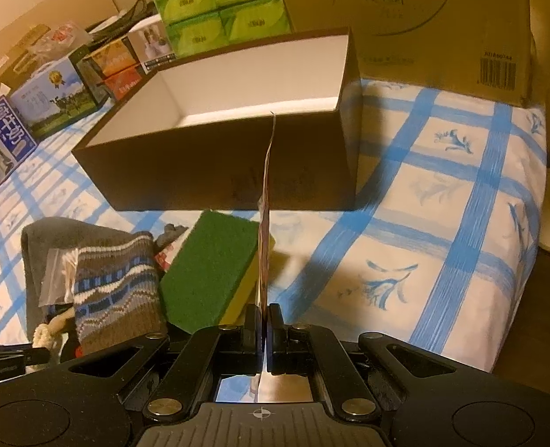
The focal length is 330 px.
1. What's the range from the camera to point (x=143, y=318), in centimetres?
24.4 cm
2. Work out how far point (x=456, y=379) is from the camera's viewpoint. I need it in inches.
2.4 in
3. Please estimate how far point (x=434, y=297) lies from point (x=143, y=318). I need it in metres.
0.239 m
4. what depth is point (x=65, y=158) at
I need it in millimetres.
677 mm
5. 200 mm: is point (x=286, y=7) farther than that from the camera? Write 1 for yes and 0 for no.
1
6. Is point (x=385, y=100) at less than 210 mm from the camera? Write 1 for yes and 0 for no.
0
